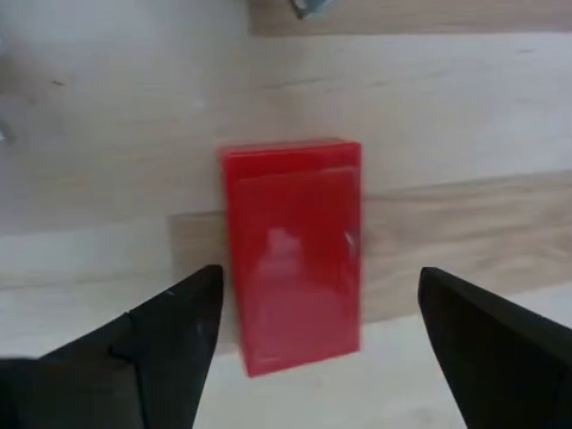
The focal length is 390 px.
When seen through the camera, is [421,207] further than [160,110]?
Yes

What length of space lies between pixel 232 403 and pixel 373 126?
95 mm

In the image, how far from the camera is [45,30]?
0.083 metres

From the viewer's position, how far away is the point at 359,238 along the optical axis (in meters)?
0.100

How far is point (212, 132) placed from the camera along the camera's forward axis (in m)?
0.098

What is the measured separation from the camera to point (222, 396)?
12.1cm

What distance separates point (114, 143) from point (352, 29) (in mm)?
66

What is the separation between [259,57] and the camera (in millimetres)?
96

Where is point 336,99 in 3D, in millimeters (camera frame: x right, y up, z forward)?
(14, 31, 104)

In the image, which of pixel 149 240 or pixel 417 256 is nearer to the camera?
pixel 149 240

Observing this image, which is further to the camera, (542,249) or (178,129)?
(542,249)

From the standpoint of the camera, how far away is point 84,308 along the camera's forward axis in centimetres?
10.2

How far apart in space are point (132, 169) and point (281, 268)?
4.4cm

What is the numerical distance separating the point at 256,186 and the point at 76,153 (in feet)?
0.144

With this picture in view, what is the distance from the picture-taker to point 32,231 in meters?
0.093

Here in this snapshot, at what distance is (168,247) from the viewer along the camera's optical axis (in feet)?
0.339

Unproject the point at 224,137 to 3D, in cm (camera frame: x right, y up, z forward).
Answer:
(-1.6, 2.0, 9.9)
